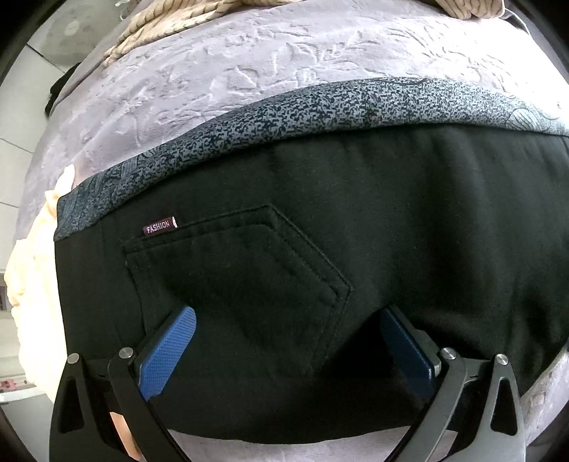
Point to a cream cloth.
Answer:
(36, 284)

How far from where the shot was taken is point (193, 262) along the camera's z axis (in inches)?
3.60

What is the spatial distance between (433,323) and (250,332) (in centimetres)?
8.8

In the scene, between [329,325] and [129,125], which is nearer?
[329,325]

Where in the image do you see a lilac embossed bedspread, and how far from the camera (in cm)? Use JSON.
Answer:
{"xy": [248, 64], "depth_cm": 11.6}

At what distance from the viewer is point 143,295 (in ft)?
0.315

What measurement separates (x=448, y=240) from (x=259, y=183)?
0.287 ft

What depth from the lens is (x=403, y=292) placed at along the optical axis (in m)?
0.087

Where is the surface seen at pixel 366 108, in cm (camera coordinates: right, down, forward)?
(3.5, -5.8, 7.7)

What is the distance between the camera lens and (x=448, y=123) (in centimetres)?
8.0

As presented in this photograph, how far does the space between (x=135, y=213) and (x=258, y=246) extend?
67 millimetres

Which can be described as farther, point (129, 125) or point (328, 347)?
point (129, 125)

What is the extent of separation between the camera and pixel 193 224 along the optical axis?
0.088m

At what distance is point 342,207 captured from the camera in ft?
0.274

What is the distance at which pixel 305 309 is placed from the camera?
87 mm

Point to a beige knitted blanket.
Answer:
[170, 21]

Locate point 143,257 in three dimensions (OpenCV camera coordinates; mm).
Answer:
(-71, 8, 93)

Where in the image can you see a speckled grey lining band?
(284, 113)

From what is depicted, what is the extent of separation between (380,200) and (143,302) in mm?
126

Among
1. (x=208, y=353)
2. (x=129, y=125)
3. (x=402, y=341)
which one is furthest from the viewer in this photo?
(x=129, y=125)

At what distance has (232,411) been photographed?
90 millimetres
